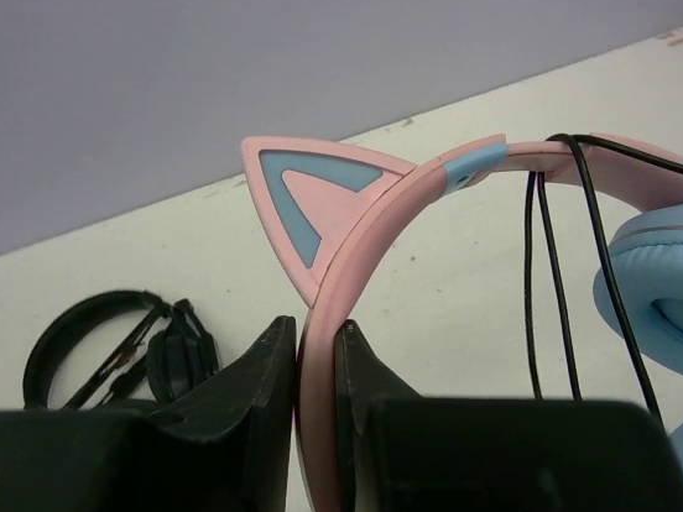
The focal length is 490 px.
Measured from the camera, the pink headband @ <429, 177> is fifteen centimetres away.
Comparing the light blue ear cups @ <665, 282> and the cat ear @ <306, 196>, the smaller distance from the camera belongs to the cat ear.
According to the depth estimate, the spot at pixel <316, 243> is fourteen centimetres from the camera.
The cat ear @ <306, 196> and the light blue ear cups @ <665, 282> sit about thirteen centimetres from each other.
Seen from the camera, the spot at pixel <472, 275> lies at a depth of fifty centimetres.
